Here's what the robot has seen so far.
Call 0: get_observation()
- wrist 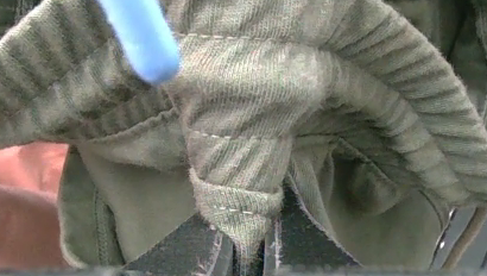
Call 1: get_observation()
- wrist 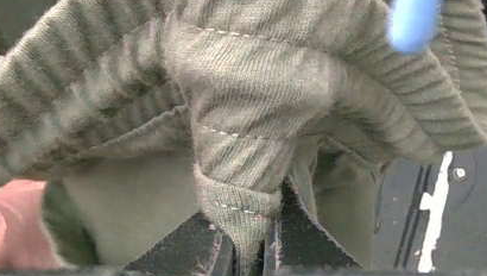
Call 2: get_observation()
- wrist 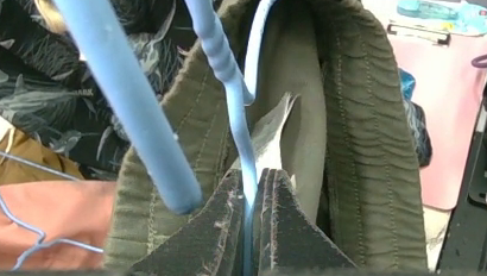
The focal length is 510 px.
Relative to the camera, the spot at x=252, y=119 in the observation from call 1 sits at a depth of 10 cm.
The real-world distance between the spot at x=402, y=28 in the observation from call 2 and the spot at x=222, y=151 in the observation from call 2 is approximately 68 cm.
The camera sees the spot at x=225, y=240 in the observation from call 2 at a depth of 9 cm.
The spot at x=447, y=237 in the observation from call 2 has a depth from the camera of 57 cm.
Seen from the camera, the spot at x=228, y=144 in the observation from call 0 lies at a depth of 10 cm.
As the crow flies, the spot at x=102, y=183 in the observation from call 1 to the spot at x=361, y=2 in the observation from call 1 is 9 cm.
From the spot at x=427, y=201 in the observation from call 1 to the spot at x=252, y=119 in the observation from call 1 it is 40 cm.
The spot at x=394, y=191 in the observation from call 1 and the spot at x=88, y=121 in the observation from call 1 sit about 38 cm from each other.
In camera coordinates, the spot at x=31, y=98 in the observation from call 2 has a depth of 56 cm.
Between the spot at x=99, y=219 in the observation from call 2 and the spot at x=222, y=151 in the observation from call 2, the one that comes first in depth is the spot at x=222, y=151 in the observation from call 2.
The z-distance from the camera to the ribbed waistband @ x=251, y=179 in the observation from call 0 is 10 cm.
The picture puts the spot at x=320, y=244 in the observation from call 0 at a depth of 9 cm.
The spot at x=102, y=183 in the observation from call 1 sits 15 cm from the camera.
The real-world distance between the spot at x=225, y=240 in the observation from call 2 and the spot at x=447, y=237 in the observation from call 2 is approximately 54 cm.
